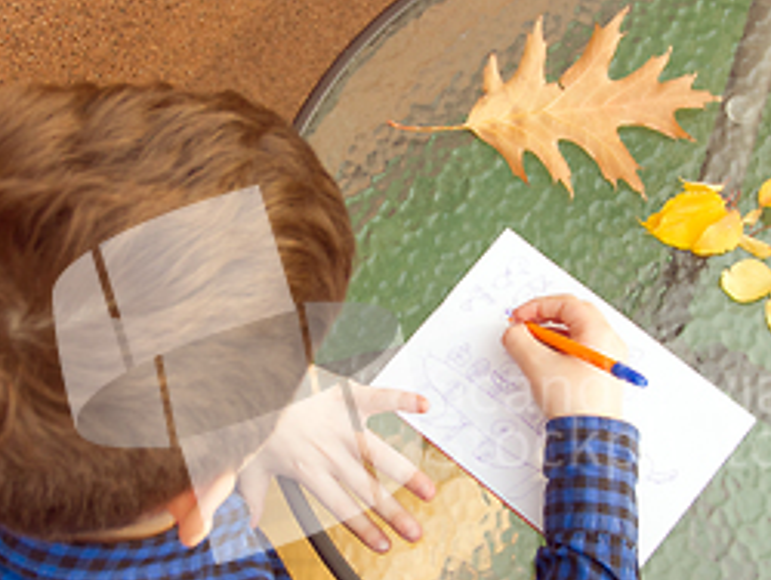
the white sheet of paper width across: 146 millimetres
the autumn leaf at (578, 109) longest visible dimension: 229 millimetres
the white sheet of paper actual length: 216 millimetres
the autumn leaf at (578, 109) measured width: 124 millimetres
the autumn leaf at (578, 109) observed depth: 786 millimetres
